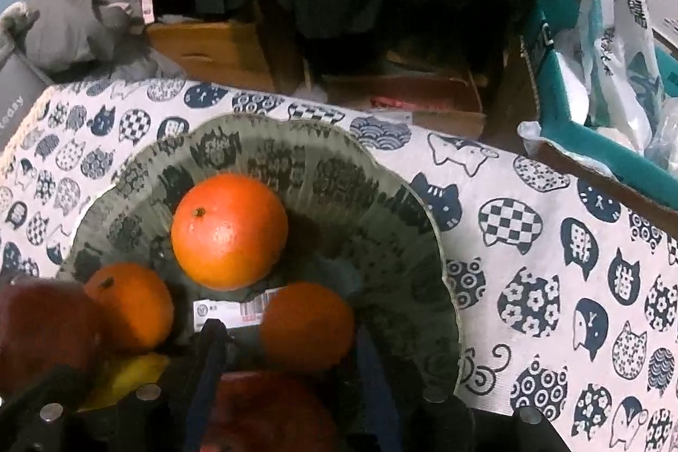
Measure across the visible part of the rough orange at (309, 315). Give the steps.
Real span ≈ 4.2 cm
Edge pixels: (298, 372), (316, 284)
Span in pixels = √((316 − 298)² + (372 − 284)²) = 90 px
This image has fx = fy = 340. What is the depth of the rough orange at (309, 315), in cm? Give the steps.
Distance = focal length × real span ÷ span in pixels = 340 × 4.2 ÷ 90 = 15.9 cm
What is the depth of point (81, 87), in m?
0.316
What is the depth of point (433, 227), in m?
0.133
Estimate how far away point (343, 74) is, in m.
0.592
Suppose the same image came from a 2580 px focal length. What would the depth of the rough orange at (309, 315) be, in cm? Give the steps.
Distance = focal length × real span ÷ span in pixels = 2580 × 4.2 ÷ 90 = 120.4 cm
